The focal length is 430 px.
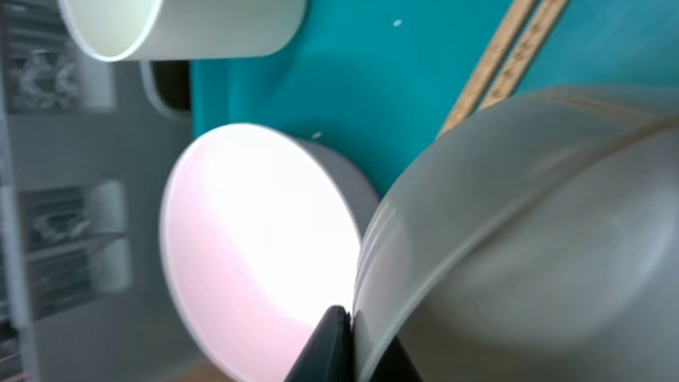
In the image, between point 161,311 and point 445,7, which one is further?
point 161,311

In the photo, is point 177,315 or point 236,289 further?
point 177,315

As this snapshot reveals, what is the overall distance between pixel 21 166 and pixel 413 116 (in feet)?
0.580

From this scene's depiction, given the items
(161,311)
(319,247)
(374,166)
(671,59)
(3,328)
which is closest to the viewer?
(671,59)

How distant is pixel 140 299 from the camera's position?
9.68 inches

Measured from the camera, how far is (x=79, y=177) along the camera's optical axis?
0.701ft

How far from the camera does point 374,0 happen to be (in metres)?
0.188

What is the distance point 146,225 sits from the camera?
24.2 centimetres

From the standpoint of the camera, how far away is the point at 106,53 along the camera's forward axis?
0.166m

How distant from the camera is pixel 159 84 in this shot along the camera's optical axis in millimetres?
240

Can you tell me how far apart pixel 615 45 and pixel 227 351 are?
20.9cm

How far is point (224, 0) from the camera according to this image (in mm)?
161

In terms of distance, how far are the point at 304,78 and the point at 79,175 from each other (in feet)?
0.399

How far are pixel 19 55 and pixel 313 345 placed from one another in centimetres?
20.0

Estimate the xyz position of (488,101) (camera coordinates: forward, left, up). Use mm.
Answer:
(166, -59, 35)

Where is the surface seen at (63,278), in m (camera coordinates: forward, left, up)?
(0.214, 0.135, -0.043)

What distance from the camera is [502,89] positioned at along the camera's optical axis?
163 mm

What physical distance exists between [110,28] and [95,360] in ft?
0.554

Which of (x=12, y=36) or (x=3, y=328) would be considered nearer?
(x=12, y=36)

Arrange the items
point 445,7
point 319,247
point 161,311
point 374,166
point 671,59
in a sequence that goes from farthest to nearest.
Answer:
point 161,311 > point 319,247 > point 374,166 > point 445,7 > point 671,59

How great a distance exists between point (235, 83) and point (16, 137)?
0.105 m

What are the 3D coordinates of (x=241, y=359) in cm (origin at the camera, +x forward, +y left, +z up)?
(20.8, 4.6, -8.0)

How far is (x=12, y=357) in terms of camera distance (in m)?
0.297
